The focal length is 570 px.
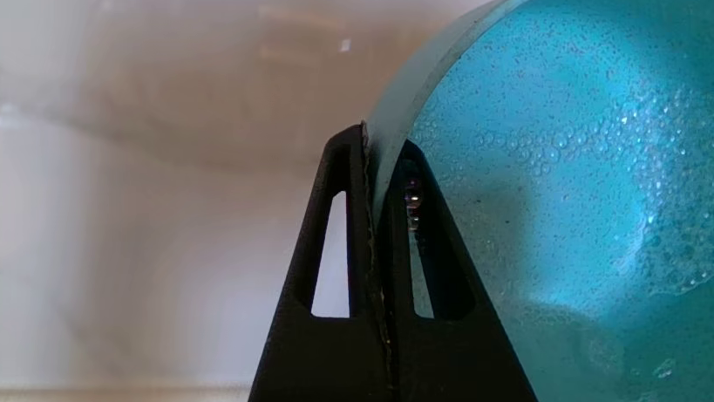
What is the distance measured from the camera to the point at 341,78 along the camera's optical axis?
415 millimetres

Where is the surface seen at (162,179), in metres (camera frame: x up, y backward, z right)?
(0.017, -0.405, -0.141)

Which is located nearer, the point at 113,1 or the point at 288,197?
the point at 113,1

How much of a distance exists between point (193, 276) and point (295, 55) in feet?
0.629

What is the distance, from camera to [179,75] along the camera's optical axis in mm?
375

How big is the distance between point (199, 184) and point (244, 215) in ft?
0.147

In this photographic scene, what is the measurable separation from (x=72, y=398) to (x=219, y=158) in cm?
23.7

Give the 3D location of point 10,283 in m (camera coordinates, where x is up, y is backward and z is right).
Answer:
(-0.061, -0.401, -0.254)

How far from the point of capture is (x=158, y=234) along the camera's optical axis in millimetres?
423

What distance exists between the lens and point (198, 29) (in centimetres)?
36.7

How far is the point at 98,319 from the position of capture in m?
0.438

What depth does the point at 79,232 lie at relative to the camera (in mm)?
402

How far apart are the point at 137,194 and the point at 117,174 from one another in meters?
0.021

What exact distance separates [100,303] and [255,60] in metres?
0.223

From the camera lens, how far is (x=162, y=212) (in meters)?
0.416

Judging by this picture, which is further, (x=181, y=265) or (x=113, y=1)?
(x=181, y=265)

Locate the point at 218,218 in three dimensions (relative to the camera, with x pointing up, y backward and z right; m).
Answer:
(-0.012, -0.434, -0.107)

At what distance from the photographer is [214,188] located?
16.59 inches

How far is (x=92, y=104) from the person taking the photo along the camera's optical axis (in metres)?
0.365

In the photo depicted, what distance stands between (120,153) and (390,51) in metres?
0.207
